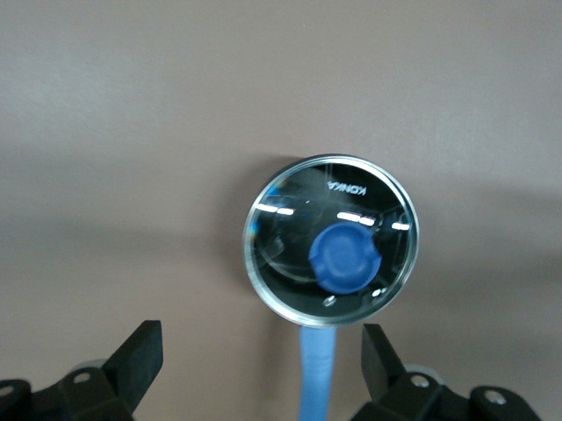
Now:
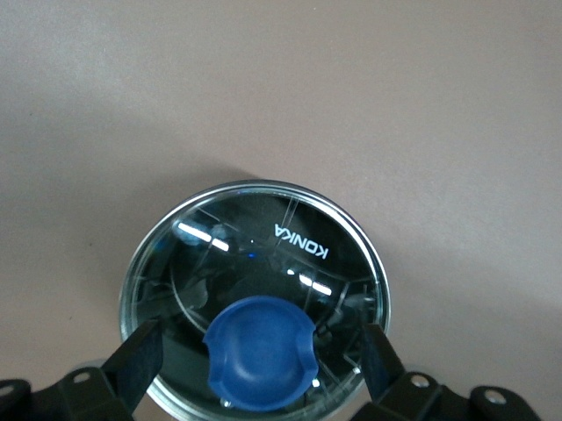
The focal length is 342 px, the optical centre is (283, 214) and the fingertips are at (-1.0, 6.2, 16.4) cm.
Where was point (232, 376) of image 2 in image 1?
[331, 276]
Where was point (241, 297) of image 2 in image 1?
[322, 230]
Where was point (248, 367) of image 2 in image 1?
[338, 269]
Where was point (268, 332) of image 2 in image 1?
[345, 244]
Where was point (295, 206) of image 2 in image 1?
[331, 168]
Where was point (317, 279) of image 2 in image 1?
[362, 215]
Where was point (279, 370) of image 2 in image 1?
[357, 265]
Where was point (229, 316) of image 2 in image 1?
[319, 241]
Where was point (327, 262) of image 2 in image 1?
[365, 201]
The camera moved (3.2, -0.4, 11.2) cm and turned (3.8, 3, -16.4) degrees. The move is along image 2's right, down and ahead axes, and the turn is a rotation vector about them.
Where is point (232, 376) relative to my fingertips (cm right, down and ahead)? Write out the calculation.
Same point in image 1: (331, 276)
Lens distortion: small
With the camera's turn undone = (331, 276) rotated by (-3.8, -3, 16.4) degrees = (291, 308)
Parallax in y = 308 - 376 = -68 px
Pixels from centre = 308 - 214 = 94 px
Depth = (focal length · move down - pixels from centre · move ahead) / parallax = (342 · (-0.4) - 94 · 11.2) / (-68) = (-136.8 - 1052.8) / (-68) = -1189.6 / (-68) = 17.5 cm
Right of the camera = (x - centre x) · depth / focal length = (232 - 283) · 17.5 / 342 = -2.6 cm
Down from the camera = (y - centre y) · depth / focal length = (376 - 214) · 17.5 / 342 = 8.3 cm
Offset = (right, down, depth) - fingertips = (-2.6, 8.3, 17.5) - (-1.0, 6.2, 16.4) = (-1.6, 2.1, 1.1) cm
Between the fingers? no
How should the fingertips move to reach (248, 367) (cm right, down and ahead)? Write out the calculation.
Same point in image 1: (338, 269)
Lens distortion: small
With the camera's turn undone = (338, 269) rotated by (-3.8, -3, 16.4) degrees = (300, 303)
Parallax in y = 303 - 367 = -64 px
Pixels from centre = 303 - 214 = 89 px
Depth = (focal length · move down - pixels from centre · move ahead) / parallax = (342 · (-0.4) - 89 · 11.2) / (-64) = (-136.8 - 996.8) / (-64) = -1133.6 / (-64) = 17.7 cm
Right of the camera = (x - centre x) · depth / focal length = (248 - 283) · 17.7 / 342 = -1.8 cm
Down from the camera = (y - centre y) · depth / focal length = (367 - 214) · 17.7 / 342 = 7.9 cm
Offset = (right, down, depth) - fingertips = (-1.8, 7.9, 17.7) - (-1.0, 6.2, 16.4) = (-0.8, 1.7, 1.3) cm
Between the fingers? no
